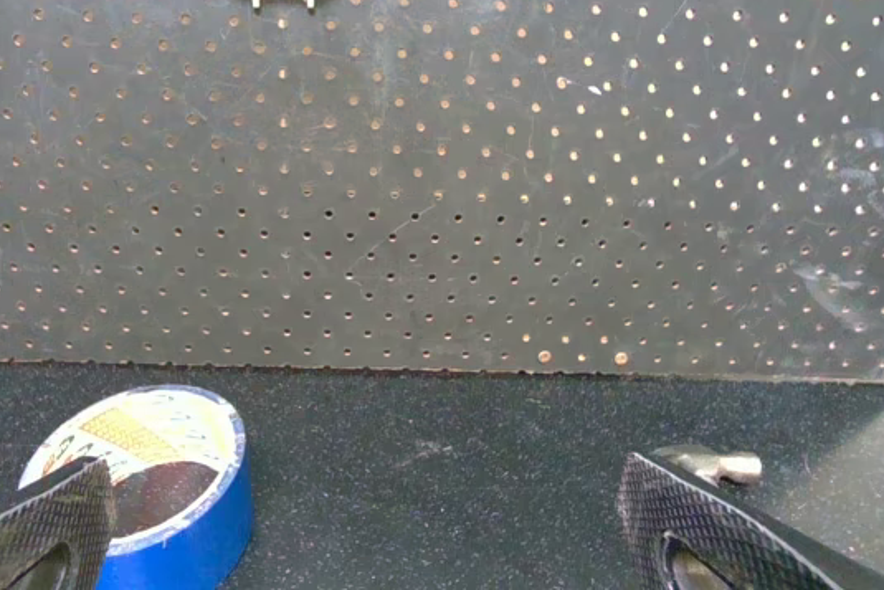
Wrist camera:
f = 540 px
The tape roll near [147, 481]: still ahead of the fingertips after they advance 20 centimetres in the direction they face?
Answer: no
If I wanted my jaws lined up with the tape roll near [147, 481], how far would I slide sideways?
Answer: left: 11.5 centimetres
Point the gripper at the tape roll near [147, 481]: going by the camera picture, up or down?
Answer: down
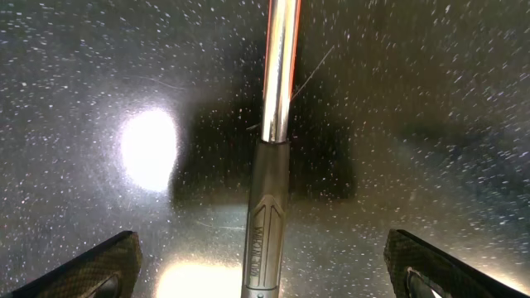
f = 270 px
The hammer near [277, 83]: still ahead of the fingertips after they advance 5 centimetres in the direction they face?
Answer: no
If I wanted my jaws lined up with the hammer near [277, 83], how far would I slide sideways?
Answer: right: 0.4 centimetres
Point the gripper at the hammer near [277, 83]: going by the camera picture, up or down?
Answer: up
